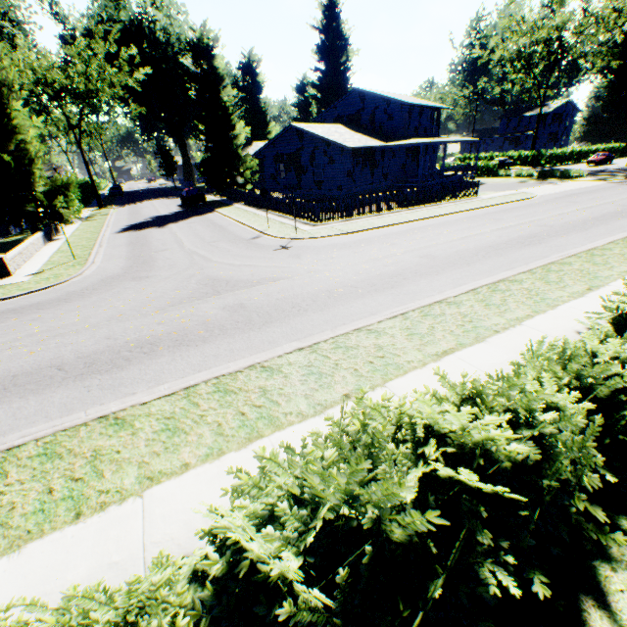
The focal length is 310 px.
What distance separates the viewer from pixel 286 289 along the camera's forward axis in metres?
10.4

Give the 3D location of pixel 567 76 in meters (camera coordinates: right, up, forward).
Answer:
(61.63, 57.36, 76.00)

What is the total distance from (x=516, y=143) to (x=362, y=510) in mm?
89192

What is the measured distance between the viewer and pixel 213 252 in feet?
50.6

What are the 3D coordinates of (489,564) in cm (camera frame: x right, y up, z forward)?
(148, -211, 263)

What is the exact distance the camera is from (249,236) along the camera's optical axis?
59.9ft

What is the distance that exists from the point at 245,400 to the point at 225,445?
3.20 ft

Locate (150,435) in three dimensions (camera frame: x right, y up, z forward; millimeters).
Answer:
(-2591, -1938, 4980)

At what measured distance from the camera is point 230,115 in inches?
1266

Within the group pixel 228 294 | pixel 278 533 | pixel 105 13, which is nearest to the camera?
pixel 278 533

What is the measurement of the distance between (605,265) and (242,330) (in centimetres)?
1166

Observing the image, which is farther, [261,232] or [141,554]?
[261,232]

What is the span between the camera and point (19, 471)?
14.9ft

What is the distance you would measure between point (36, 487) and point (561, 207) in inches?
1045

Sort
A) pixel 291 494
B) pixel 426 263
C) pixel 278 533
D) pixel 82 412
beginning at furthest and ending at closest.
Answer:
pixel 426 263, pixel 82 412, pixel 291 494, pixel 278 533

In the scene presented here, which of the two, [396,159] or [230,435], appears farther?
[396,159]

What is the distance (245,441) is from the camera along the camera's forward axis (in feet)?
15.6

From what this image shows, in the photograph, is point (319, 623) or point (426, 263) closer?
point (319, 623)

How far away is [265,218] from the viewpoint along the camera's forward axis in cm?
2270

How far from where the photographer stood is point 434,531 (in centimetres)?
296

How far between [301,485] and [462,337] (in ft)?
17.5

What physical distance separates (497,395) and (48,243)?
83.8 ft

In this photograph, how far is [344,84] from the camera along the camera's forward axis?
162 ft
